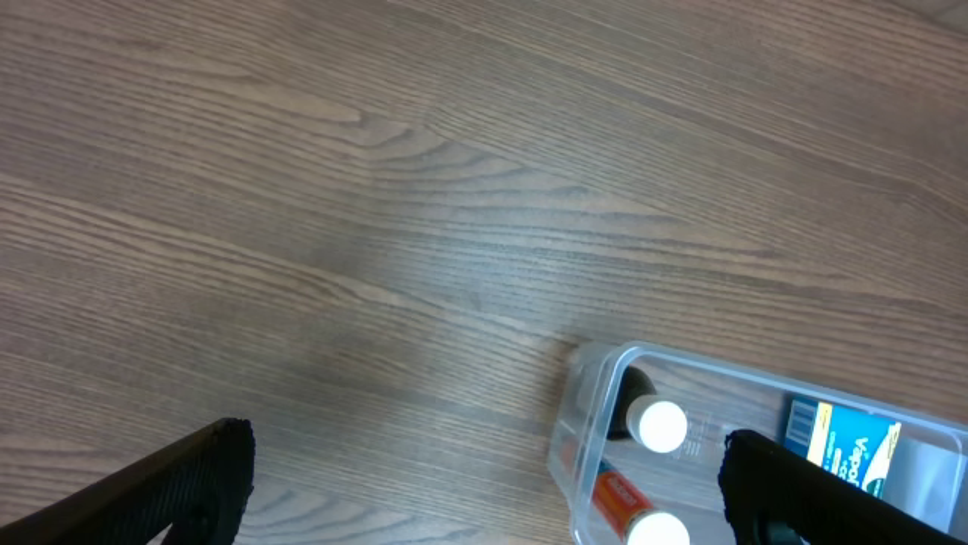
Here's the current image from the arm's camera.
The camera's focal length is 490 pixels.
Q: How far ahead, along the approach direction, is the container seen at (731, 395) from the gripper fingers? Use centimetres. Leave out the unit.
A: 25.9
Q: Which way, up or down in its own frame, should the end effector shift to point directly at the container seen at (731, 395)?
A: down
